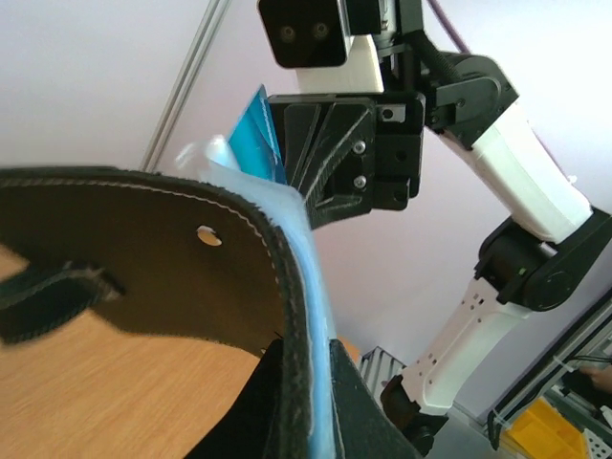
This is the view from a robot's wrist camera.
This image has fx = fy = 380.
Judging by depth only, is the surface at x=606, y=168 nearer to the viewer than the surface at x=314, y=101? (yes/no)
No.
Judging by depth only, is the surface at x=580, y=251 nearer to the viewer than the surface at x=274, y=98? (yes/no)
No.
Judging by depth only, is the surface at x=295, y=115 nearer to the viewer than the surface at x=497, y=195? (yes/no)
Yes.
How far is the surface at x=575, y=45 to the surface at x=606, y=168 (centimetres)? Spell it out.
Twenty-three centimetres.
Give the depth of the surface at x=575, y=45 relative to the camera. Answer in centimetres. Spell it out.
Sixty-five centimetres.
